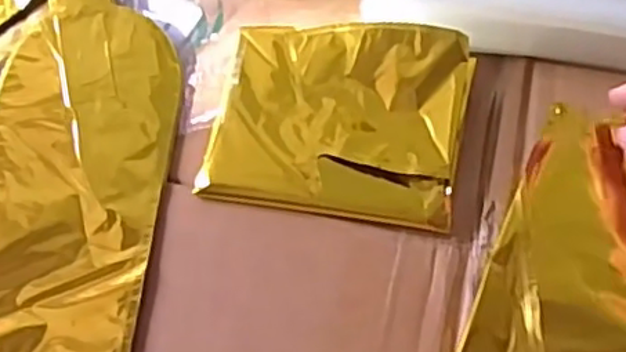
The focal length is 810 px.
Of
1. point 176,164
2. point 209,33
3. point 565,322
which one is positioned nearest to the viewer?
point 565,322

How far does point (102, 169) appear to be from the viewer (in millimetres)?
459

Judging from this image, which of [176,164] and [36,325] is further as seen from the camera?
[176,164]

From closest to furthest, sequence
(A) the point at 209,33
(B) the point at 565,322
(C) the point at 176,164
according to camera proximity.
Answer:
(B) the point at 565,322, (C) the point at 176,164, (A) the point at 209,33

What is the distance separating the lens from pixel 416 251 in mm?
432

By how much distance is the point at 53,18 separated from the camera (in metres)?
0.514

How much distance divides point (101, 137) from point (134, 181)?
36 millimetres

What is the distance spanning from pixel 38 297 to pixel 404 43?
0.252m

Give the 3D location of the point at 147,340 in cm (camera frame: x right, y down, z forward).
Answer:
(-8.5, 8.4, 41.3)

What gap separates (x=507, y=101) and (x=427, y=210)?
0.098m

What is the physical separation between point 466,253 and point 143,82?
8.54 inches

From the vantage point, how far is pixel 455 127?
45.9 centimetres

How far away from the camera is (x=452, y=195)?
1.455 ft

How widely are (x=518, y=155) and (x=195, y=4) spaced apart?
23.0cm

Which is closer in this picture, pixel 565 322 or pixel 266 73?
pixel 565 322

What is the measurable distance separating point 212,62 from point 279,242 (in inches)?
5.22

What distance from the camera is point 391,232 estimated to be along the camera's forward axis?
43.5 centimetres

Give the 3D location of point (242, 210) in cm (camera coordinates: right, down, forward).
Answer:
(-3.9, 1.9, 44.3)

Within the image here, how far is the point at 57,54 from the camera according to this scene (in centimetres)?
49.8

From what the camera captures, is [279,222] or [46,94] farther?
[46,94]

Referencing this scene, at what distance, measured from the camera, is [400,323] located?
1.354ft

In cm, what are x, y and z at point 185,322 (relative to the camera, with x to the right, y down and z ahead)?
(-6.5, 7.5, 41.3)

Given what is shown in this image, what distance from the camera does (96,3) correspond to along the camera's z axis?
52.1 cm
